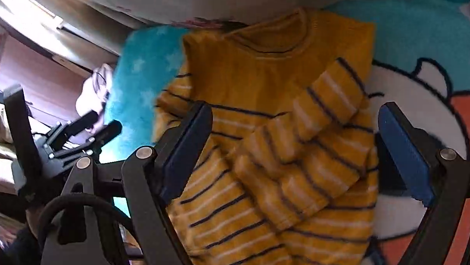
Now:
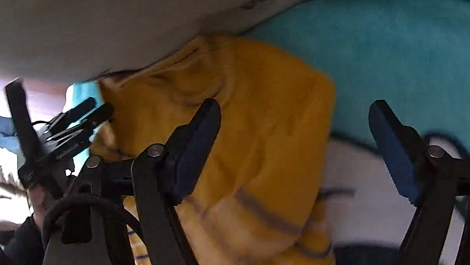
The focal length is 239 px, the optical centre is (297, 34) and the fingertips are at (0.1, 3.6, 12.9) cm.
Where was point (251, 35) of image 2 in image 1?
[322, 11]
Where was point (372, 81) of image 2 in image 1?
[389, 32]
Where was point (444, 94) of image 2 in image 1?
[426, 39]
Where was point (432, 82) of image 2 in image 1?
[420, 32]
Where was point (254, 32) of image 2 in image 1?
[324, 9]
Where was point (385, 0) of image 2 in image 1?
out of view
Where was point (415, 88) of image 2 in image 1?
[411, 35]
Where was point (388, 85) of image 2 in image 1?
[397, 34]
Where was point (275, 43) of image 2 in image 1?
[339, 13]
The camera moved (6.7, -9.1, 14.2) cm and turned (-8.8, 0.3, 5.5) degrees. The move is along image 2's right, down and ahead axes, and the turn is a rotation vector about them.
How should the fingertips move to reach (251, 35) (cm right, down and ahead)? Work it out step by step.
Match in image 1: (322, 11)
Lens distortion: small
With the camera's turn undone = (322, 11) rotated by (8.8, -0.3, -5.5) degrees = (317, -29)
Disparity in x = 317 - 251 = 66 px
Pixels from centre = 317 - 297 = 20 px
Depth = (focal length · move right - pixels from centre · move ahead) / disparity = (239 · 6.7 - 20 · 14.2) / 66 = (1601.3 - 284) / 66 = 1317.3 / 66 = 20.0 cm
Right of the camera = (x - centre x) · depth / focal length = (251 - 297) · 20.0 / 239 = -3.8 cm
Down from the camera = (y - centre y) · depth / focal length = (35 - 34) · 20.0 / 239 = 0.1 cm
Offset = (right, down, depth) - fingertips = (-3.8, 0.1, 20.0) - (0.1, 3.6, 12.9) = (-3.9, -3.5, 7.1) cm
Between the fingers? no
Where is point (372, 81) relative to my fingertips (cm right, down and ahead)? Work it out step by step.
Match in image 1: (389, 32)
Lens distortion: small
With the camera's turn undone = (389, 32) rotated by (8.8, -0.3, -5.5) degrees = (387, -14)
Disparity in y = -14 - 81 = -95 px
Pixels from centre = -14 - 34 = -48 px
Depth = (focal length · move down - pixels from centre · move ahead) / disparity = (239 · (-9.1) - (-48) · 14.2) / (-95) = (-2174.9 - (-681.6)) / (-95) = -1493.3 / (-95) = 15.7 cm
Right of the camera ≈ 5.2 cm
Down from the camera ≈ 3.2 cm
Offset = (right, down, depth) - fingertips = (5.2, 3.2, 15.7) - (0.1, 3.6, 12.9) = (5.1, -0.4, 2.8) cm
Between the fingers? no
